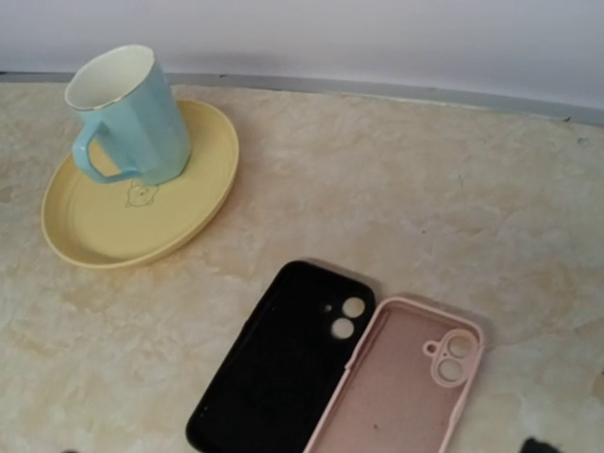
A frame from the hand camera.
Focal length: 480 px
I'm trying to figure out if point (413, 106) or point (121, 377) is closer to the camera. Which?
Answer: point (121, 377)
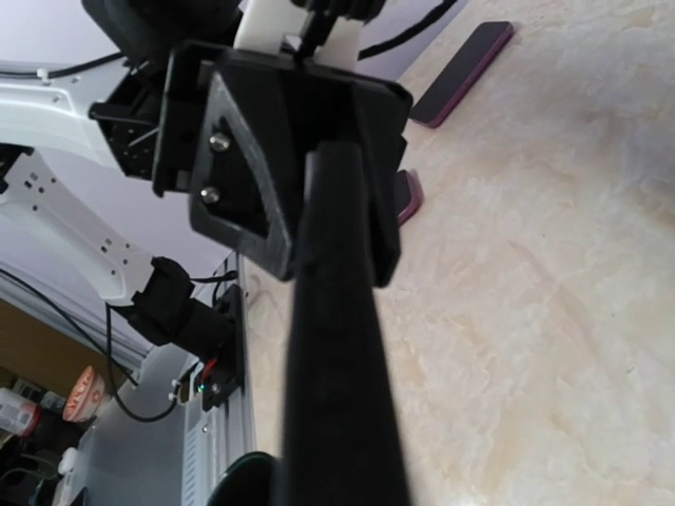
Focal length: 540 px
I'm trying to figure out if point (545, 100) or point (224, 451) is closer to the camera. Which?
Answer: point (545, 100)
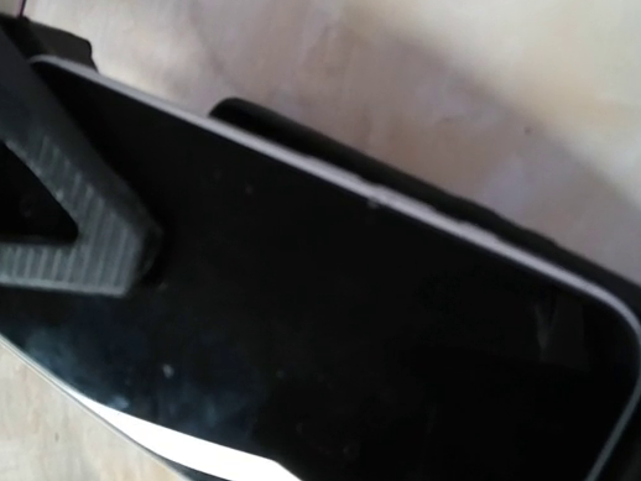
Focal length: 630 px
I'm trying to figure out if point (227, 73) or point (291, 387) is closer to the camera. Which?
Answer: point (291, 387)
